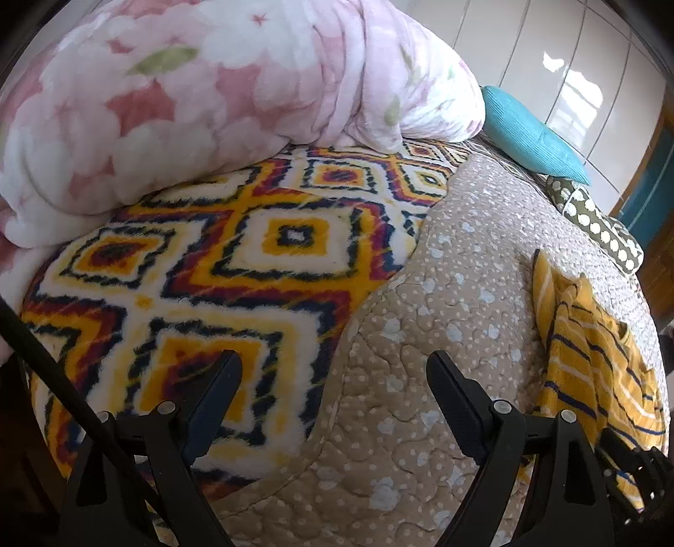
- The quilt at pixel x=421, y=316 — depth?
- The depth is 0.167 m.
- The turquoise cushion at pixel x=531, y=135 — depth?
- The depth is 0.448 m.
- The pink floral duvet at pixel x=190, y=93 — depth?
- The depth is 0.134 m.
